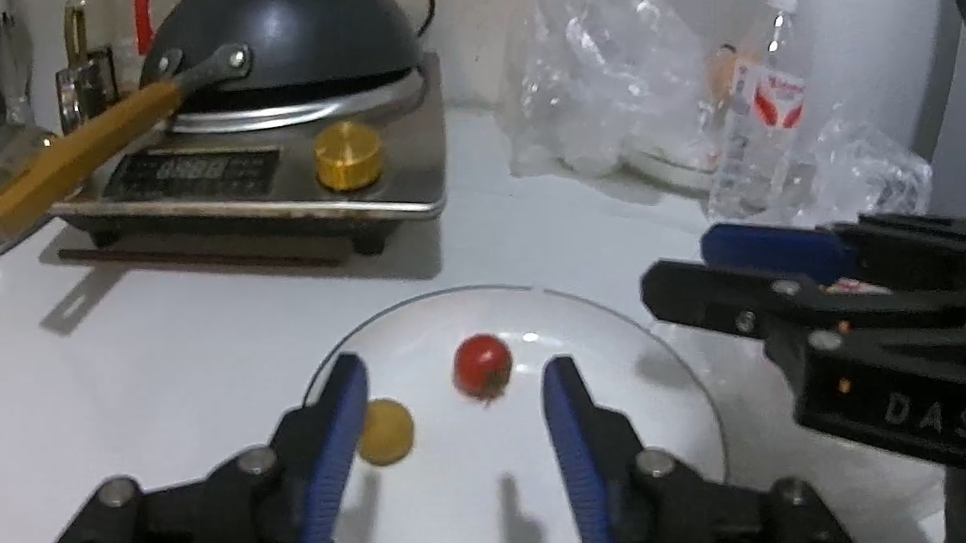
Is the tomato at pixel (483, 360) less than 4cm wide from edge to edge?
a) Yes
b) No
a) Yes
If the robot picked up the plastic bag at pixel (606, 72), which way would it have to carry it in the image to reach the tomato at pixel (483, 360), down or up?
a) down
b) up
a) down
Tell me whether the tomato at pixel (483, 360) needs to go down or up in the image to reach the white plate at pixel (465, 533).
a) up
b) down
b) down
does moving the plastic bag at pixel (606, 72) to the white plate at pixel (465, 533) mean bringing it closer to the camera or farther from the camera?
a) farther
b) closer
b) closer
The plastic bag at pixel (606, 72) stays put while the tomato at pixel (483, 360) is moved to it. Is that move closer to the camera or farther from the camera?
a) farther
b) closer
a) farther
